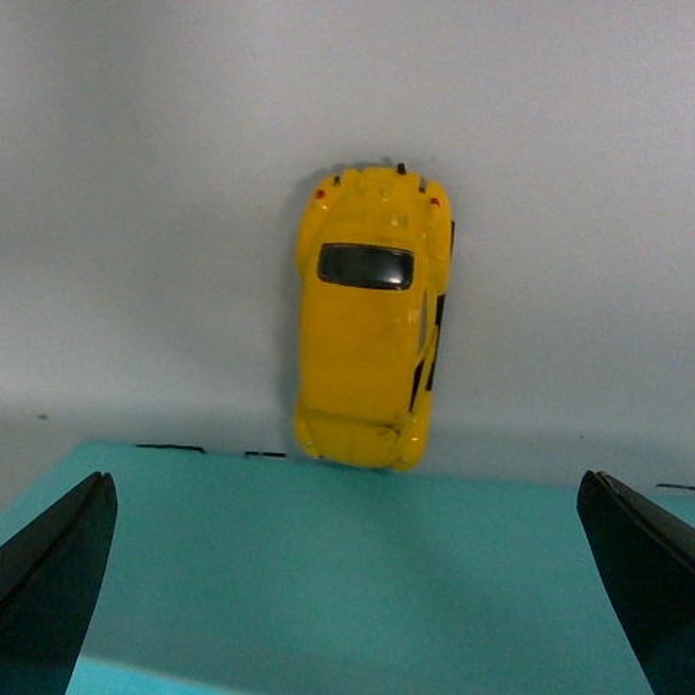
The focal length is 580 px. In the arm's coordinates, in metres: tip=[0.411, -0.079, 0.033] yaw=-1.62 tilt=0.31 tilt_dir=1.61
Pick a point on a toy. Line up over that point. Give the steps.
Toy: at (374, 310)
Spot straight below the gripper: (394, 311)
Gap right in the image ≈ -0.005 m
Gap up in the image ≈ 0.000 m
Image right, in the arm's axes = (cos(yaw), sin(yaw)) = (cos(-1.62), sin(-1.62)) = (-0.049, -0.999)
Image up, in the arm's axes = (-sin(yaw), cos(yaw)) = (0.999, -0.049)
Move = gap right × image right + gap up × image up = -0.005 × (-0.049, -0.999) + 0.000 × (0.999, -0.049) = (0.000, 0.005) m
Target = tip + move = (0.411, -0.079) + (0.000, 0.005) = (0.411, -0.074) m
Length of the move = √(0.000² + 0.005²) = 0.005 m
Lined up already (within 0.02 m)? 0.005 < 0.02, so yes
